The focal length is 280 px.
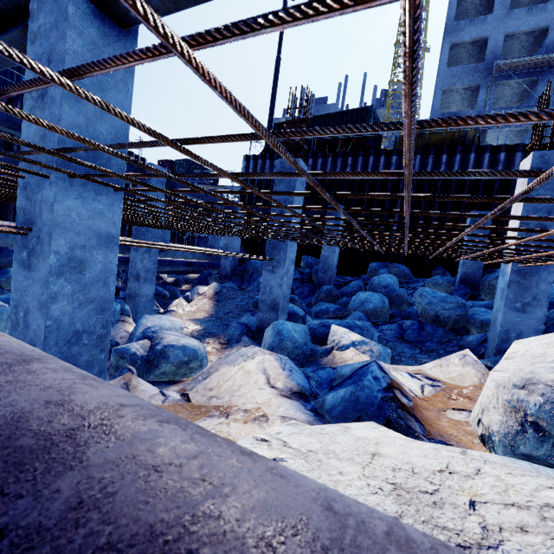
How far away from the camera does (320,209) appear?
2.32 m

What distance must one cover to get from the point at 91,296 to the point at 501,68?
33.8 metres

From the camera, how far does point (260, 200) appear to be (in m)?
15.7

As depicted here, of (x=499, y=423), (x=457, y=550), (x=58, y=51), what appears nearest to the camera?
(x=457, y=550)

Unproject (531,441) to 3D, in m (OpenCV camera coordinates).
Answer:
(1.42, 0.92, 1.55)

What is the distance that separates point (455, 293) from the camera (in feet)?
30.8

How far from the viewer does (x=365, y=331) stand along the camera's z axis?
568 centimetres

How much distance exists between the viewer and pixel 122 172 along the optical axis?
279 cm

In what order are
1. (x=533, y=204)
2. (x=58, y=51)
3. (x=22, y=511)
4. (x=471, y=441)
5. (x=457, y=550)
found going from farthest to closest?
(x=533, y=204)
(x=58, y=51)
(x=471, y=441)
(x=457, y=550)
(x=22, y=511)

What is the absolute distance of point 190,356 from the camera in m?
4.71

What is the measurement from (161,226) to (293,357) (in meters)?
5.01

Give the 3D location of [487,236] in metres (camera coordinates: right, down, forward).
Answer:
(1.97, -0.38, 2.59)

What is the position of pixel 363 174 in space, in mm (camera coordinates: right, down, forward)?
(419, -499, 1347)

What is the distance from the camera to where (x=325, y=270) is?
11539 mm

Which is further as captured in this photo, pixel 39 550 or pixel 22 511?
pixel 22 511

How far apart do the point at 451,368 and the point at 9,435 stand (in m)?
3.99

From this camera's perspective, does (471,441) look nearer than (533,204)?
Yes

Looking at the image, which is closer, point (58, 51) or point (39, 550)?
point (39, 550)

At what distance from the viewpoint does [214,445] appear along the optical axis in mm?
557

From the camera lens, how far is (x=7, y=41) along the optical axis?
298 centimetres

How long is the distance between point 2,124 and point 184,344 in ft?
19.9

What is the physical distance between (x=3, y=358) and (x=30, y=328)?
2253 millimetres

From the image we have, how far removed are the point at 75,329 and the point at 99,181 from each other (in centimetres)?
140
